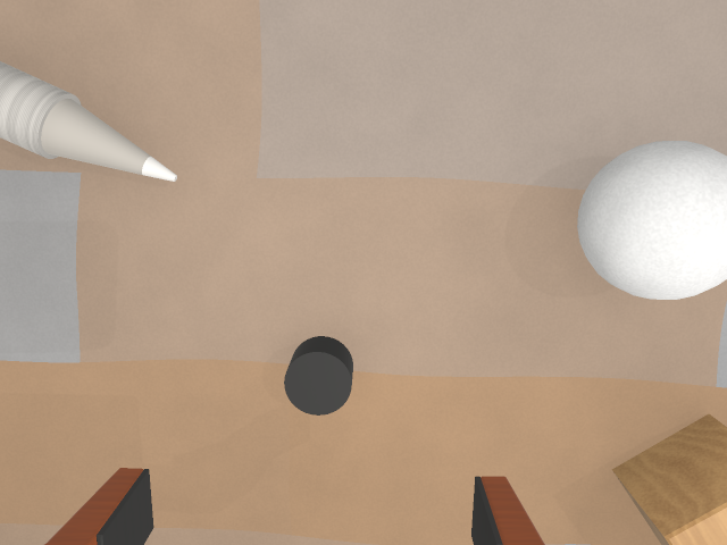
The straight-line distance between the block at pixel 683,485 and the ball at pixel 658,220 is 0.081 m.
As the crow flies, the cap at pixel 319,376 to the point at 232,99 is 0.082 m.
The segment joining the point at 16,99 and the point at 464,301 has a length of 0.131 m.
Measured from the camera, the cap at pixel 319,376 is 0.153 m away.
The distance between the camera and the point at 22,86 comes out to 0.136 m.
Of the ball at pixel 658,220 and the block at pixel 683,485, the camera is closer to the ball.
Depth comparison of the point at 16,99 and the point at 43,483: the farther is the point at 43,483.
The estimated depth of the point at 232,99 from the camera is 0.151 m.
